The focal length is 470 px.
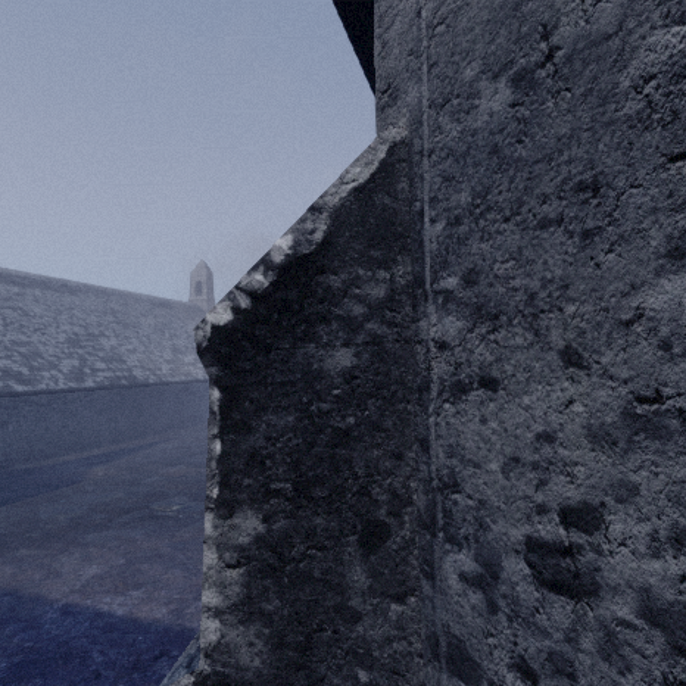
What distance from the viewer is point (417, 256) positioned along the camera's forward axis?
2.40 meters

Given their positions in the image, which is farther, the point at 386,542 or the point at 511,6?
the point at 386,542

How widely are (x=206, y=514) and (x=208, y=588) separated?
0.37 meters

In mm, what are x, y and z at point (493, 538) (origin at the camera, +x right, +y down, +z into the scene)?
(608, 799, 2003)

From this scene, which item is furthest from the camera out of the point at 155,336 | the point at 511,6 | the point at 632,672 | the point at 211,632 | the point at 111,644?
the point at 155,336

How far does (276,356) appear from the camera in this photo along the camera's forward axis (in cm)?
239

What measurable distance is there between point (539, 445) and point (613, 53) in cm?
135

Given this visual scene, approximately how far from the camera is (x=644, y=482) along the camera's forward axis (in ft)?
5.05

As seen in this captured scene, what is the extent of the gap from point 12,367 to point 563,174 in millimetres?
21796

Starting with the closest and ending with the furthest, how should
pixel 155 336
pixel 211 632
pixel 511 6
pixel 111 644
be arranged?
pixel 511 6
pixel 211 632
pixel 111 644
pixel 155 336

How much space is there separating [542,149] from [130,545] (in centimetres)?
1090

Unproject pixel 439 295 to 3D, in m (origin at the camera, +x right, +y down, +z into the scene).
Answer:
(0.44, -0.23, 2.27)

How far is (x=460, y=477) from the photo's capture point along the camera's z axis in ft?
7.08

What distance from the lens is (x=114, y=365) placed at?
77.1 ft

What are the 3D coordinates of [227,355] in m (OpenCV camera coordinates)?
(-0.60, 0.06, 2.37)

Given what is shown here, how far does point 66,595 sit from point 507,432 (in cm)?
874

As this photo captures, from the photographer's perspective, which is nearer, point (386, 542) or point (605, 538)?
point (605, 538)

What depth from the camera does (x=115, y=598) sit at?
7601 millimetres

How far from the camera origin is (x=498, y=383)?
1989 millimetres

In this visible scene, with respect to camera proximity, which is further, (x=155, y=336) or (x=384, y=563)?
(x=155, y=336)

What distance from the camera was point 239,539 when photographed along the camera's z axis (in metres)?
2.36

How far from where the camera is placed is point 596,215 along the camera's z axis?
166 centimetres

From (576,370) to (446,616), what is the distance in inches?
51.3
